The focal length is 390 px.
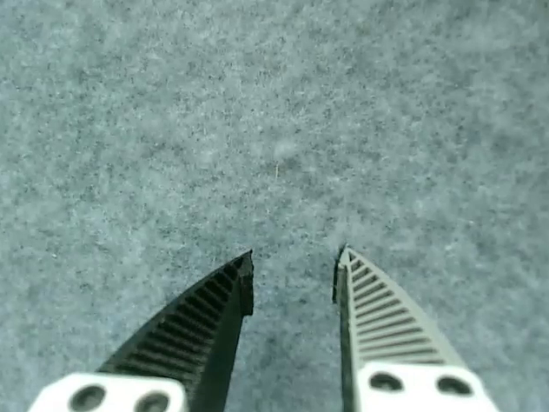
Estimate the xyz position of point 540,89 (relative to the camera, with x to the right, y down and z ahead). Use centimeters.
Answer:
(7.8, -3.4, 11.5)

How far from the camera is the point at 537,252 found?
0.11 m

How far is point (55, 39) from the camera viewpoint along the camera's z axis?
155 mm

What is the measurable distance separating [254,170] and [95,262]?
0.07m

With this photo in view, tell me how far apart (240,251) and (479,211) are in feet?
0.25

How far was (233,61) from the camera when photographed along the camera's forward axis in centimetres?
13.7

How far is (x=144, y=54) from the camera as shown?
0.14 meters

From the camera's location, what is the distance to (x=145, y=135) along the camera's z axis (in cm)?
14.4

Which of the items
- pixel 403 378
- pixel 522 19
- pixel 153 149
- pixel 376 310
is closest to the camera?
pixel 403 378

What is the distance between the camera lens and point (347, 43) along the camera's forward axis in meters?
0.13

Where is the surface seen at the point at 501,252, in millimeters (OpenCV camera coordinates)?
(67, 14, 116)

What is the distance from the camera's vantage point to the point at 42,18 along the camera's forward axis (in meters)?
0.16

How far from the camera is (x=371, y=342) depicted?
0.09 m

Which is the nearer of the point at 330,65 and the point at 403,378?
the point at 403,378

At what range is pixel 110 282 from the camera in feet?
0.47

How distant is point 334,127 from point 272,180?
27 millimetres

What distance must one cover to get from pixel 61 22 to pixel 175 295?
11.6cm

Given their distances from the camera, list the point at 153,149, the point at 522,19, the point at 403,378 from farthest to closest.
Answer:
the point at 153,149 → the point at 522,19 → the point at 403,378

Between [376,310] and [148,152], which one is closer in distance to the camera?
[376,310]

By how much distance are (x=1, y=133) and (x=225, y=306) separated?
4.93 inches

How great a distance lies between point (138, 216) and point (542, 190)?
0.427ft

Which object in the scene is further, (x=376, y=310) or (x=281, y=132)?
(x=281, y=132)

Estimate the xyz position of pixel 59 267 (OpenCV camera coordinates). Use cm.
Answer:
(-8.1, 2.3, 14.9)
